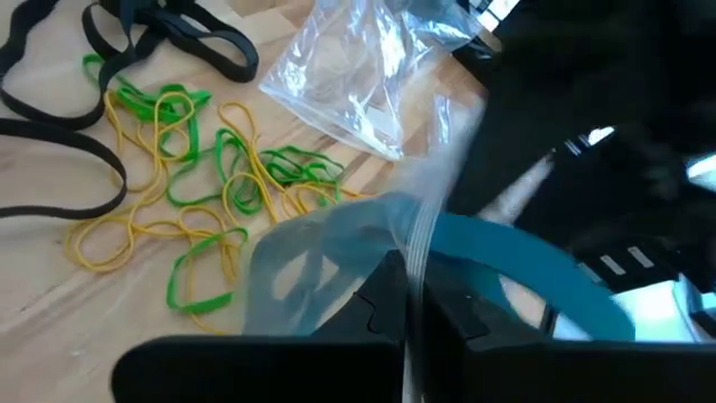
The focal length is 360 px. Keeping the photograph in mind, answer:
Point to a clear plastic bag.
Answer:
(324, 258)

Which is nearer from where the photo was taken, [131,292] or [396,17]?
[131,292]

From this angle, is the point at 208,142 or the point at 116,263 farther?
the point at 208,142

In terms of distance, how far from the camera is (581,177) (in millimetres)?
154

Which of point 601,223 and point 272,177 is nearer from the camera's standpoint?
point 601,223

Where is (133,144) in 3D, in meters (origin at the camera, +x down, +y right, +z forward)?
(-0.044, -0.167, 0.263)

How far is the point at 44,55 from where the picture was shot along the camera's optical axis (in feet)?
0.862

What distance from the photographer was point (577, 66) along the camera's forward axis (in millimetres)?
115

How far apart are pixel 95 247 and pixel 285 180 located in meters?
0.140

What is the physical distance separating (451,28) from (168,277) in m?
0.452

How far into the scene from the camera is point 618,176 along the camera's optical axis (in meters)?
0.147

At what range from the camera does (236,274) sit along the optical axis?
0.830 ft

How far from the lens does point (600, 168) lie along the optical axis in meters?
0.152

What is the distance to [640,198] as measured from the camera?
0.456 feet

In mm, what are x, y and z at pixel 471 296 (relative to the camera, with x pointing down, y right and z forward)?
(19, 22, 73)

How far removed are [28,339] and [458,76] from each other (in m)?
0.542

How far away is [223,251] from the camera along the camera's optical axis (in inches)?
10.10

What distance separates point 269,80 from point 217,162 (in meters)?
0.103
